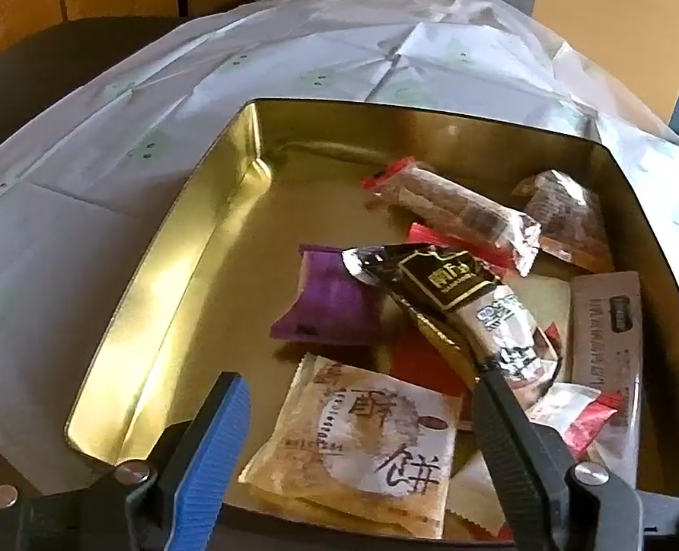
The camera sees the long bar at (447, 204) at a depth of 276 mm.
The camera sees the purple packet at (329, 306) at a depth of 233 mm.
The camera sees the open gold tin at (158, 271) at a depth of 229 mm.
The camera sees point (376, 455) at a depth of 181 mm.
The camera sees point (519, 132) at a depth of 314 mm.
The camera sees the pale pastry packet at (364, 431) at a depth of 189 mm.
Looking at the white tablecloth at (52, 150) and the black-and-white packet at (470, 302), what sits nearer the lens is the black-and-white packet.
